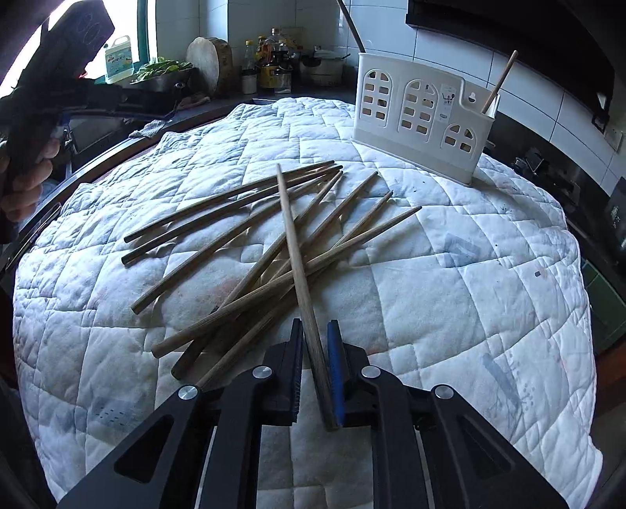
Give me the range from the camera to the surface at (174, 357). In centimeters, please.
11.7 centimeters
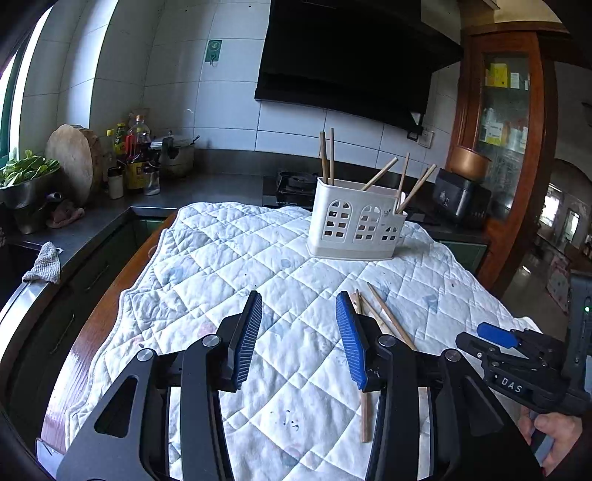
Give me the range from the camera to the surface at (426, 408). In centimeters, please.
17.1 centimeters
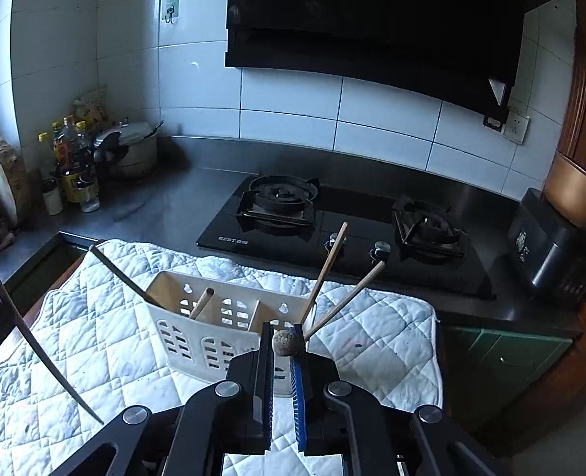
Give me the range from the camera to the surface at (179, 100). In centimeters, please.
94.5 centimeters
